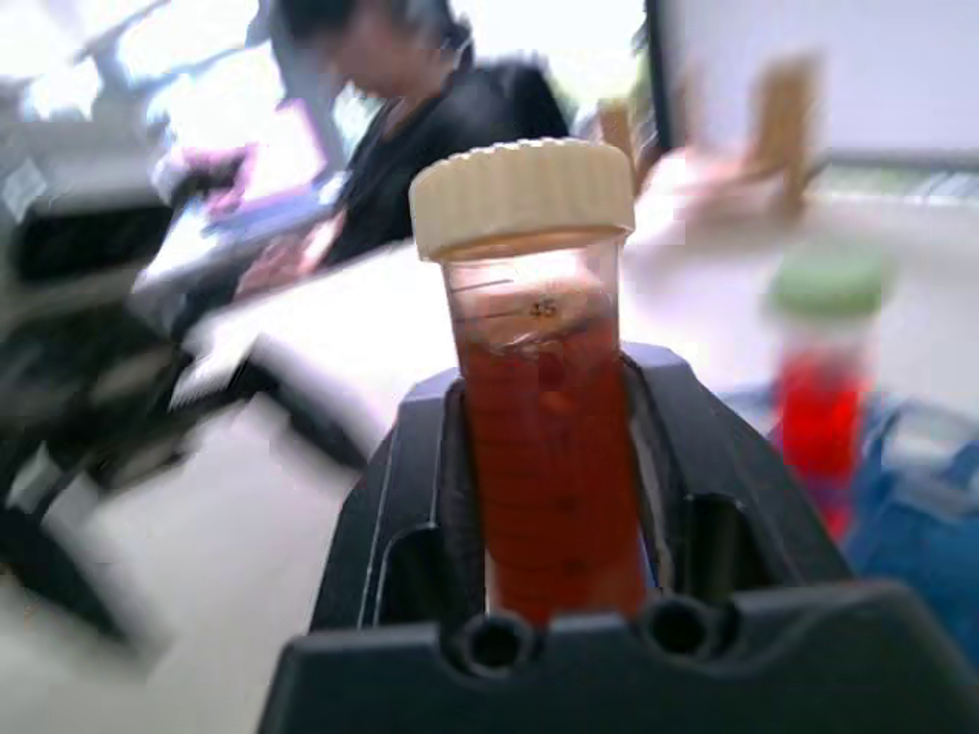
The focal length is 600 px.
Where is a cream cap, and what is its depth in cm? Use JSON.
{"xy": [528, 187], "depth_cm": 7.8}
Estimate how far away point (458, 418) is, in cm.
9.3
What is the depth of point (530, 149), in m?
0.078
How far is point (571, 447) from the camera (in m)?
0.088
